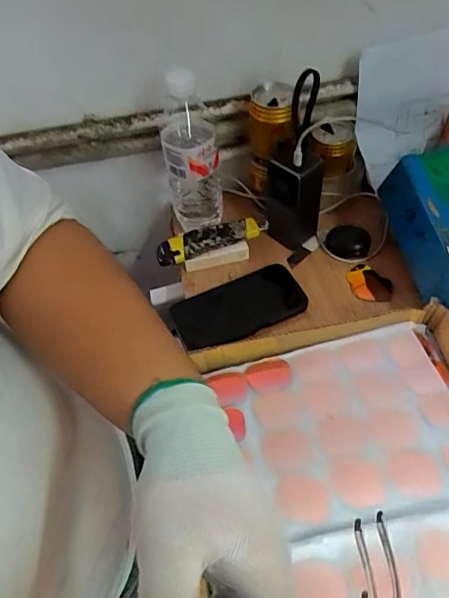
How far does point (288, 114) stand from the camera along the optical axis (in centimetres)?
55.4

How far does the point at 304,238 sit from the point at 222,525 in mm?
493

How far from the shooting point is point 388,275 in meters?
0.613

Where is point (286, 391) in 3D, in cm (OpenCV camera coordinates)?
(6.7, 10.1, 51.0)

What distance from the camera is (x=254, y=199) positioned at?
0.677m

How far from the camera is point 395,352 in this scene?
52.8 centimetres

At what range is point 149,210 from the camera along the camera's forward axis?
2.527 ft

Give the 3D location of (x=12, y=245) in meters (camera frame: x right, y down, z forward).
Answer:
(-0.149, -0.038, 0.329)

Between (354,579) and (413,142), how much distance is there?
0.584m

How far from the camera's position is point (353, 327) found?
0.518m

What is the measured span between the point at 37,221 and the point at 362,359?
36.7 cm

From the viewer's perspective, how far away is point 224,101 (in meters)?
0.627

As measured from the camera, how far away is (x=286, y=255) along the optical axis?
0.648 metres

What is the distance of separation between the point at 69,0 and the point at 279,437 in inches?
22.87

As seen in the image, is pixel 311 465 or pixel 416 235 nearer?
pixel 311 465

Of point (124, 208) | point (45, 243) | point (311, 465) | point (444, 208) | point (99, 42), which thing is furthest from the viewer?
point (124, 208)

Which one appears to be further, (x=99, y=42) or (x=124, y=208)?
(x=124, y=208)

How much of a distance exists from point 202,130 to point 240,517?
48.9 centimetres

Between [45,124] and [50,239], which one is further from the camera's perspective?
[45,124]

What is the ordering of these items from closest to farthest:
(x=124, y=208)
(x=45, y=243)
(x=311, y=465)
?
(x=45, y=243) → (x=311, y=465) → (x=124, y=208)

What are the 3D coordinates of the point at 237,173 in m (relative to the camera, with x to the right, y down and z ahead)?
(0.019, -0.182, 0.677)

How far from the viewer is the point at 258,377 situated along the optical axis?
0.528m

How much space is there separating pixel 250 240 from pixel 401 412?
30.4 cm
